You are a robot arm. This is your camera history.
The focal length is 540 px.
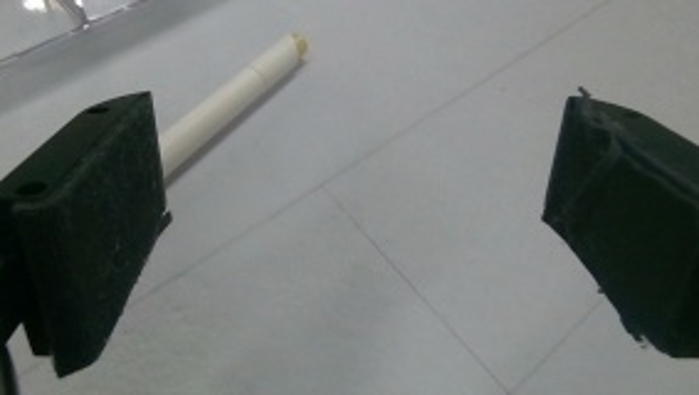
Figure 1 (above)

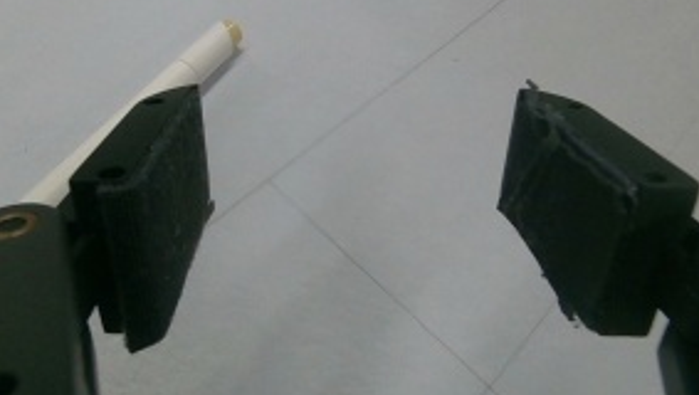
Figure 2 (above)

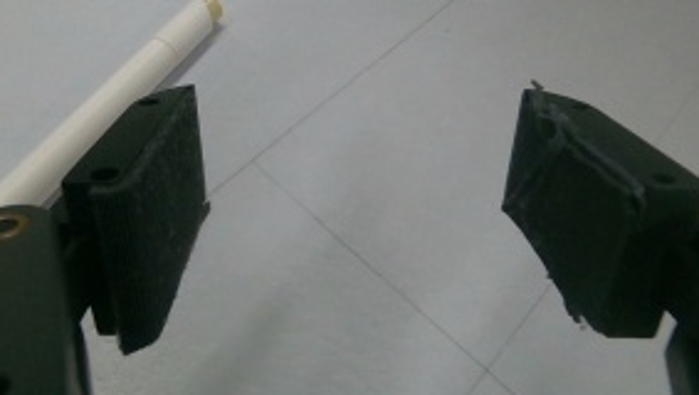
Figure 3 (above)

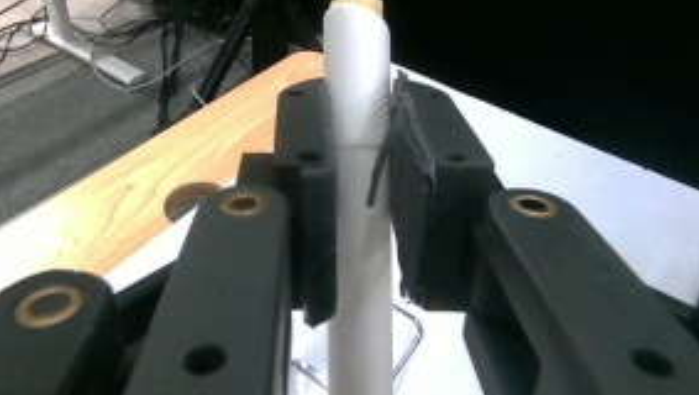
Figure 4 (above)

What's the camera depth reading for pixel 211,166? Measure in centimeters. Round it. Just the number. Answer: 42
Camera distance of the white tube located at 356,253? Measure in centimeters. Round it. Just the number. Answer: 10
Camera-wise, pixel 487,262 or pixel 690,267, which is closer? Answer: pixel 487,262
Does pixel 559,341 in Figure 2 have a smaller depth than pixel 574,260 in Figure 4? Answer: no
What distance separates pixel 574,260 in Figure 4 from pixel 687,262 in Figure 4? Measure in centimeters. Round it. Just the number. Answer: 38
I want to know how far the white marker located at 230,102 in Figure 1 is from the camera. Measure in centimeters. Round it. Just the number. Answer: 20
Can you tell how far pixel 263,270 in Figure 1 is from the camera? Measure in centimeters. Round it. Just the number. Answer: 18
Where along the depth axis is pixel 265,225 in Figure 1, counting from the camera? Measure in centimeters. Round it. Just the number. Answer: 19
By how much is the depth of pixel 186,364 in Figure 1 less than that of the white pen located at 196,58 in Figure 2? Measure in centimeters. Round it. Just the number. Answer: 3
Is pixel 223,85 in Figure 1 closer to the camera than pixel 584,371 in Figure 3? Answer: no
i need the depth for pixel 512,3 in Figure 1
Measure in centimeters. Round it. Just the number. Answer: 26
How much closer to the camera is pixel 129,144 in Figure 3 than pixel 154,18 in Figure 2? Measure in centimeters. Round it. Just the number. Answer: 13
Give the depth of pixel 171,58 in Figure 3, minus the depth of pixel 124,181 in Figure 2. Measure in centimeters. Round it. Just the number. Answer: 10
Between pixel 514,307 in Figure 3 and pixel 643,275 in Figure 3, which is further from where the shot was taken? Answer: pixel 514,307 in Figure 3
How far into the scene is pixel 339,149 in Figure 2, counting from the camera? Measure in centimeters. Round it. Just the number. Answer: 19
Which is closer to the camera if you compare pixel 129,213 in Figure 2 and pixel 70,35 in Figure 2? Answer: pixel 129,213 in Figure 2
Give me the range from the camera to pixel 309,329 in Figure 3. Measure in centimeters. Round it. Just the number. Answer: 15
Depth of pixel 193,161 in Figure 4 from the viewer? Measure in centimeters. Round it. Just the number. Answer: 42
